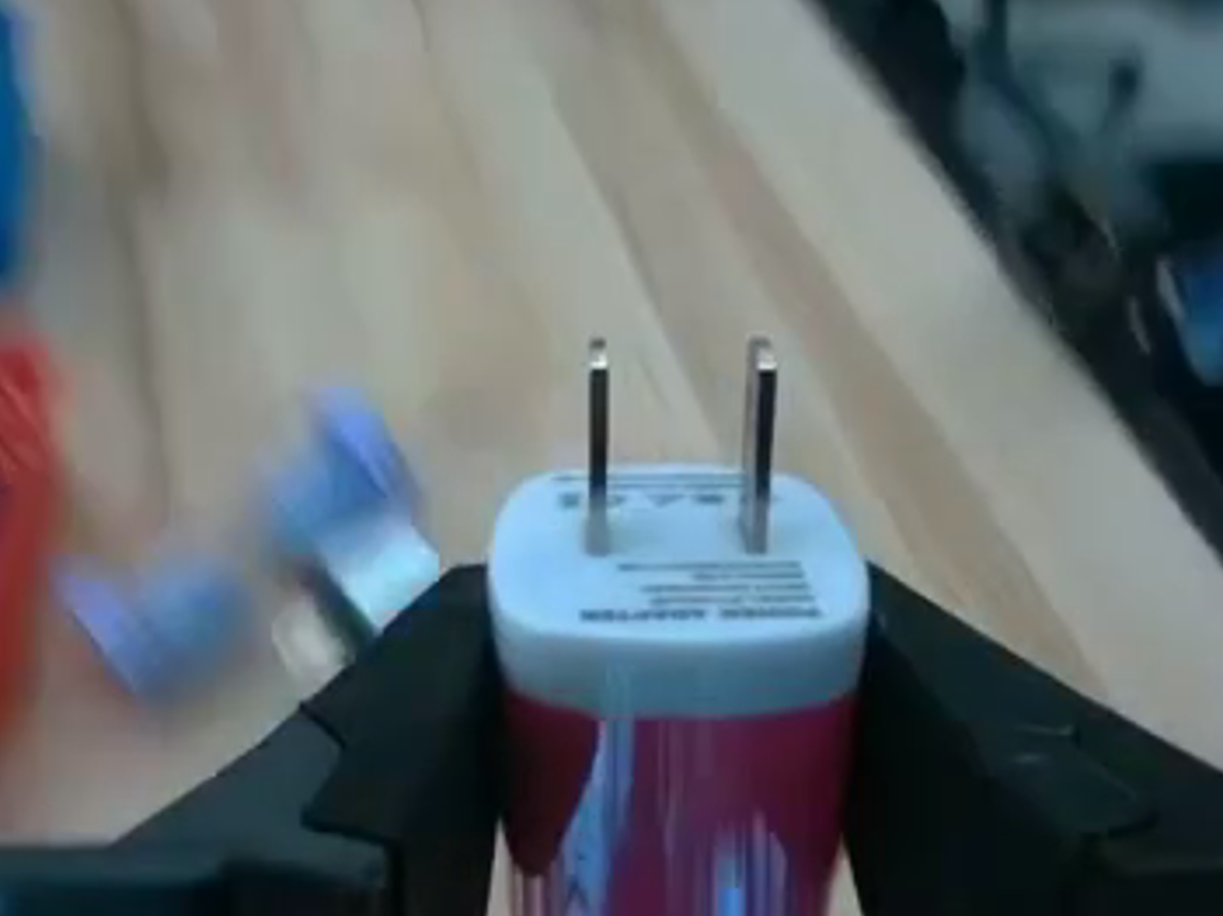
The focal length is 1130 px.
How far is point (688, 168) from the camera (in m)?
0.47
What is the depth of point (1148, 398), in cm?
40.0
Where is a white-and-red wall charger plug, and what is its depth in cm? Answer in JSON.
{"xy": [681, 694], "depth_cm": 7.9}
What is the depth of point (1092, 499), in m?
0.38
